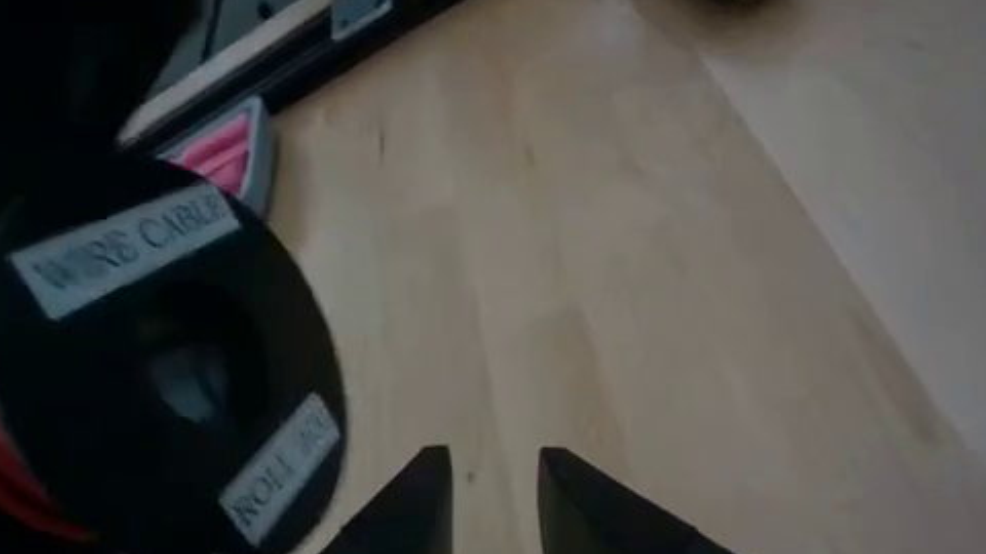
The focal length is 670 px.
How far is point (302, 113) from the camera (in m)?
0.485
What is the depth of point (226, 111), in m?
0.500
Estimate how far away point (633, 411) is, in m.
0.231
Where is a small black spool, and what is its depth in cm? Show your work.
Position in the image: (163, 273)
Opposite edges: (42, 185), (287, 552)
Size in the image = √((287 − 42)² + (552 − 185)²) = 441 px
Actual size ≈ 6.5 cm
Distance from the camera = focal length × actual size / size in the image = 670 × 6.5 / 441 = 9.9 cm
